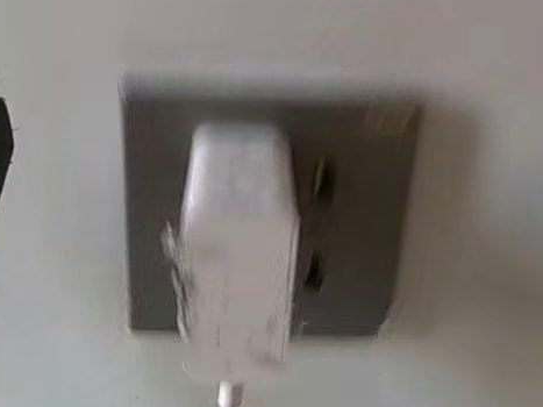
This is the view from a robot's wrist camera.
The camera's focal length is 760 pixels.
What's the z-distance of the wall socket at [368, 216] from the camera?
0.234 m
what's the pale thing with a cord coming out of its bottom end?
a plug or charger
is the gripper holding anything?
no, not that i can see
Using depth, how far is the spot at [370, 108] from the spot at [91, 175]?
0.089 m
How far into the scene is the spot at [506, 250], counting from the camera?
0.251 m
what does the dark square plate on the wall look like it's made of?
it looks like it's made of plastic.
